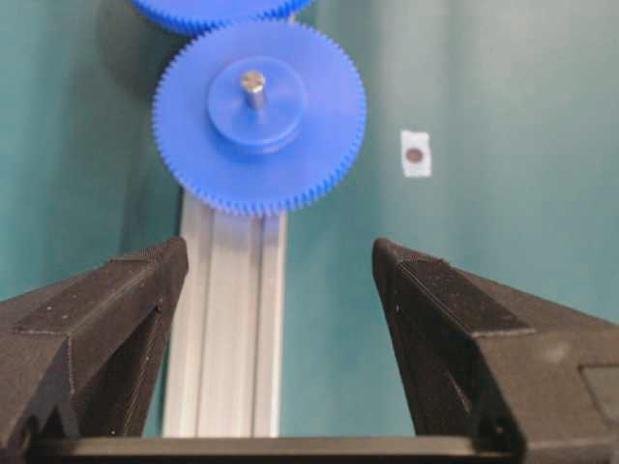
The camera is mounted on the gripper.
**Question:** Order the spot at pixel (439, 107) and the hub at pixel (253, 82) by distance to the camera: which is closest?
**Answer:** The hub at pixel (253, 82)

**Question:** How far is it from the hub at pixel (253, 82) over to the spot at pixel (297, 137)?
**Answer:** 40 mm

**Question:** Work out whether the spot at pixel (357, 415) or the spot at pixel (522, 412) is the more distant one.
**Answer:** The spot at pixel (357, 415)

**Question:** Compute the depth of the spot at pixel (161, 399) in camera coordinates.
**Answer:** 351 mm

